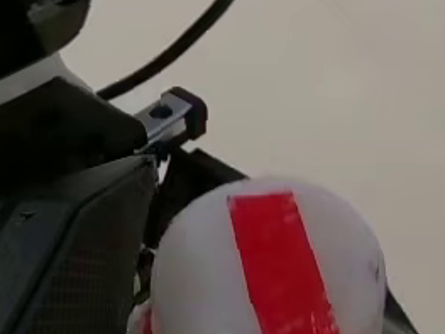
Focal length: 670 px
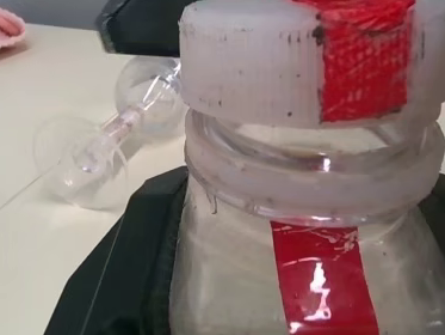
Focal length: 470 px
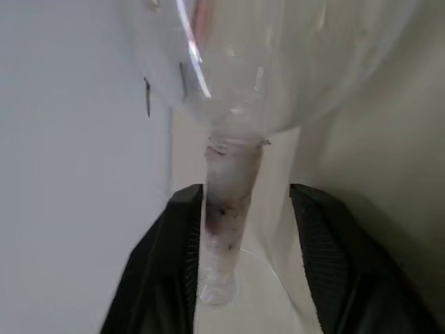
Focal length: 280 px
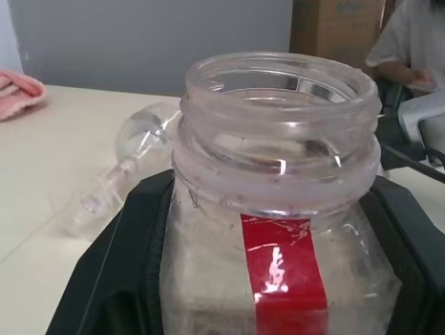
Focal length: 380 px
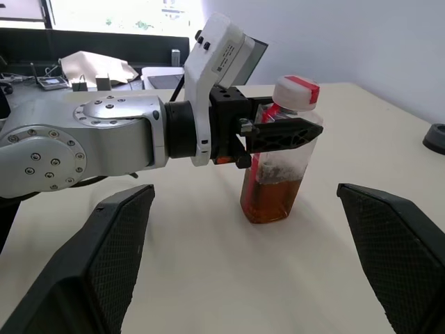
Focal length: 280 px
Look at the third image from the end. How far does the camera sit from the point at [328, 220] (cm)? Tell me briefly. 7.0cm or so.
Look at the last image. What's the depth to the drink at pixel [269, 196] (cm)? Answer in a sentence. I'd estimate 29.3cm.
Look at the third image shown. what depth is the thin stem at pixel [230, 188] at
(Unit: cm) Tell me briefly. Roughly 9.0cm.
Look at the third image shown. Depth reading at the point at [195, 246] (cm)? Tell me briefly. 7.4cm from the camera.
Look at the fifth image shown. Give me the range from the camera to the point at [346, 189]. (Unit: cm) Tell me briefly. Depth: 9.9cm.
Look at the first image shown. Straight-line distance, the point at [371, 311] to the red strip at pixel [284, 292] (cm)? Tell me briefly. 1.5cm
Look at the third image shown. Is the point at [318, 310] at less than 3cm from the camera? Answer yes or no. no
